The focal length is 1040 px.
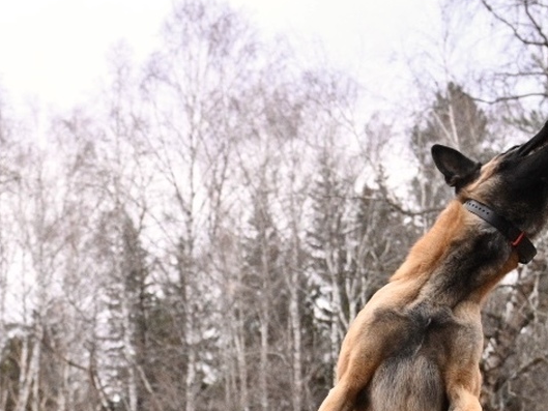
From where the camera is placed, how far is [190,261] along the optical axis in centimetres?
1902

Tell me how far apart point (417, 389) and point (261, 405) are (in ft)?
49.8

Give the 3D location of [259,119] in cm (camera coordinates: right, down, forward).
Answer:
(-29, -166, 2011)

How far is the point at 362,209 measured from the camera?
2057cm

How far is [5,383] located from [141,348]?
137 inches

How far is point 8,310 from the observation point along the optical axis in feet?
67.2

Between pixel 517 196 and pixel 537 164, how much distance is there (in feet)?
0.42

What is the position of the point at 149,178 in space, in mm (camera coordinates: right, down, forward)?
(-2454, -531, 20339)

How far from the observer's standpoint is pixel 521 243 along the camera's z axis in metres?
3.53

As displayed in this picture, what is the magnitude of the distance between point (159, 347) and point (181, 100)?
4.84 meters

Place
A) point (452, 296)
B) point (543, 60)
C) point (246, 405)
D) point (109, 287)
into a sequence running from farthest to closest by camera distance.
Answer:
1. point (109, 287)
2. point (246, 405)
3. point (543, 60)
4. point (452, 296)

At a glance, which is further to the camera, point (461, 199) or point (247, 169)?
point (247, 169)

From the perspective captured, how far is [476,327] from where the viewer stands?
3.46 meters

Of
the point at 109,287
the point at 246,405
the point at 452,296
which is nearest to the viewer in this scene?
the point at 452,296

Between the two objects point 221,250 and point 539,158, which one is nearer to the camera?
point 539,158

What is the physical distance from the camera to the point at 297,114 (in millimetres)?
20042

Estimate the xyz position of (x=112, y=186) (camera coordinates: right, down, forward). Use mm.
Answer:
(-3246, -375, 20671)

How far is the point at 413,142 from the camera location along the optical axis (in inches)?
736

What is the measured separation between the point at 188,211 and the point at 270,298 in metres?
2.35

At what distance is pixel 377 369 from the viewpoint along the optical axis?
3.40m

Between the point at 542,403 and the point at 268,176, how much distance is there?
6933 mm

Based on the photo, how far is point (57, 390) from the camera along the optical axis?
21.9 meters

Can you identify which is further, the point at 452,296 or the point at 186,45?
the point at 186,45
